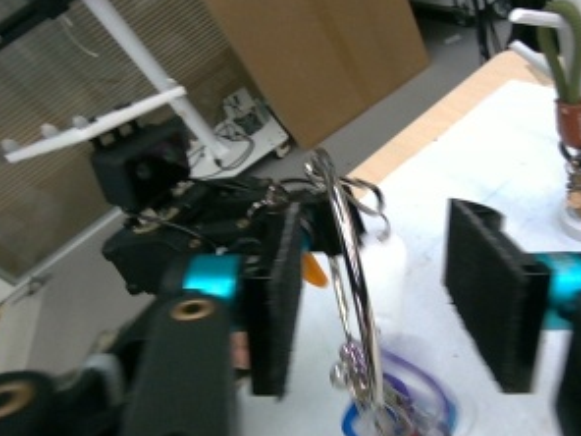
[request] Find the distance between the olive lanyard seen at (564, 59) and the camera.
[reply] The camera is 25.3 cm from the olive lanyard seen at (564, 59).
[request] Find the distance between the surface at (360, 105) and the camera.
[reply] The camera is 194.4 cm from the surface at (360, 105).
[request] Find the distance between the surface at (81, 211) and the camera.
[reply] The camera is 246.5 cm from the surface at (81, 211).
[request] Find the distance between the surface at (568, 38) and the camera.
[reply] The camera is 24.1 cm from the surface at (568, 38).
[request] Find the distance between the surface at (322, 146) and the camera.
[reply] The camera is 193.8 cm from the surface at (322, 146).
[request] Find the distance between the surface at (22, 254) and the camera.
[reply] The camera is 248.7 cm from the surface at (22, 254).
